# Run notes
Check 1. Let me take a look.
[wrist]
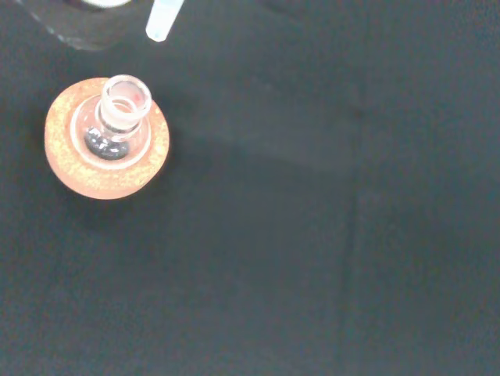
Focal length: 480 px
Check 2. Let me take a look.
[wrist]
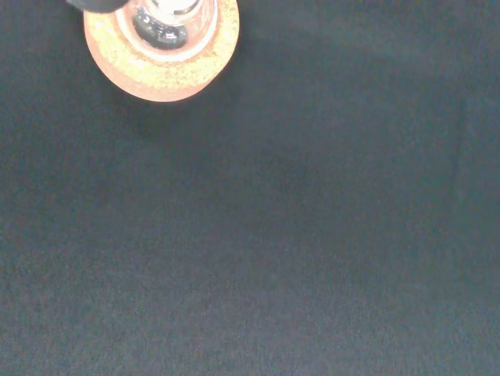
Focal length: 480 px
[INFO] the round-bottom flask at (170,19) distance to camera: 23 centimeters
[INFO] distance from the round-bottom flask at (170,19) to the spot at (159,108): 6 centimeters
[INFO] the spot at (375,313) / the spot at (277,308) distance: 7 centimeters
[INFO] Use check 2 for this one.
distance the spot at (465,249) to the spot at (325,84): 15 centimeters
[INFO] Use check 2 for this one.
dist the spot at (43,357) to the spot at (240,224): 13 centimeters
